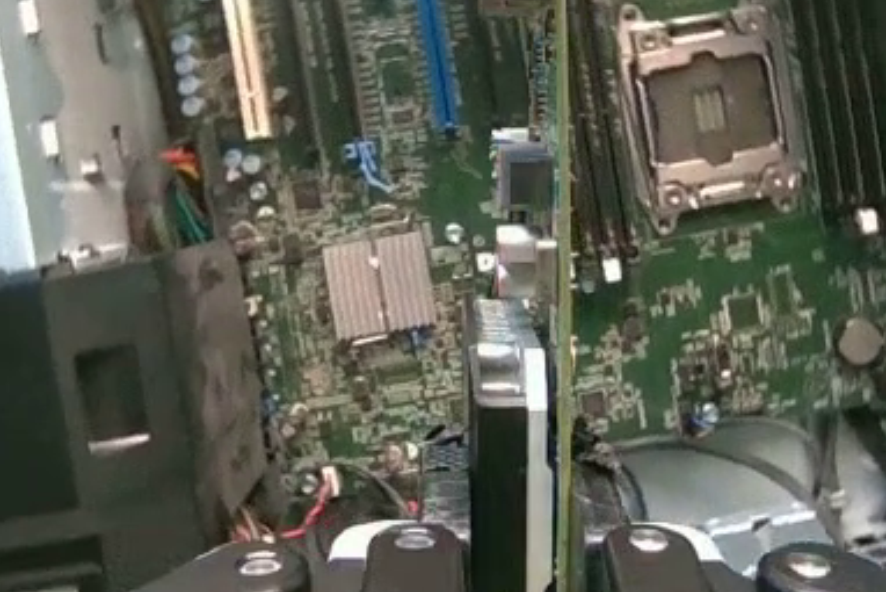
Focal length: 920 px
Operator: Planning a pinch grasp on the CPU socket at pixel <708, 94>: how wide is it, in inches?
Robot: 2.9 in
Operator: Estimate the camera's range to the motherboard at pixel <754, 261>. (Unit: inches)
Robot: 16.1 in
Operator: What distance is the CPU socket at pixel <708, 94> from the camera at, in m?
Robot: 0.406 m
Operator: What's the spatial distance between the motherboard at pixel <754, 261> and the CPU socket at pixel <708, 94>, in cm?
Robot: 7.8 cm
